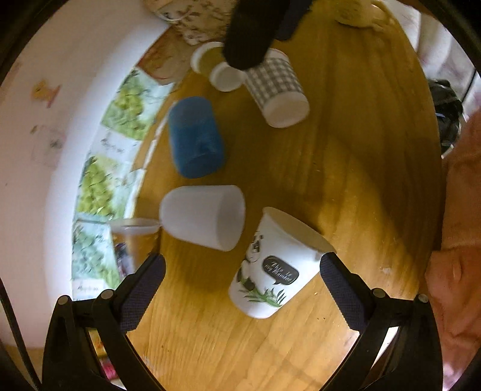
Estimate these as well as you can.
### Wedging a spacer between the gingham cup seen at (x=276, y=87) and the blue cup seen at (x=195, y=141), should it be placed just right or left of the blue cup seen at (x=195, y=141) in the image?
right

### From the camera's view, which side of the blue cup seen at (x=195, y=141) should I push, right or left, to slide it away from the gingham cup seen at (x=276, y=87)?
right

